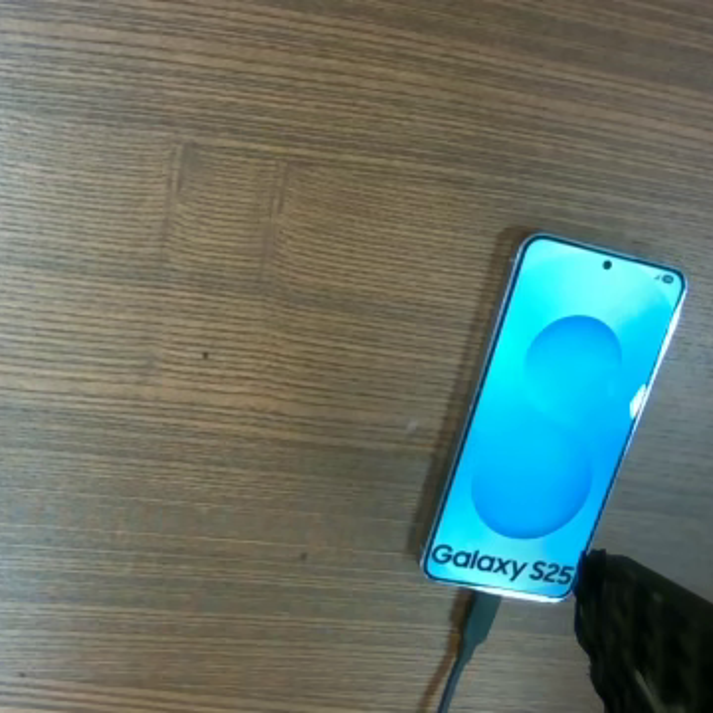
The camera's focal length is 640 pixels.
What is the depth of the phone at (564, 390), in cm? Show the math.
Physical size ≈ 14.4 cm
Edges: (500, 592), (608, 252)
Size in pixels = √((608 − 500)² + (592 − 252)²) = 357 px
Depth = focal length × physical size ÷ size in pixels = 640 × 14.4 ÷ 357 = 25.8 cm
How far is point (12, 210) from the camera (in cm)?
22.2
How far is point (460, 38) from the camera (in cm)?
22.5
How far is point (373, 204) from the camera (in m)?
0.235
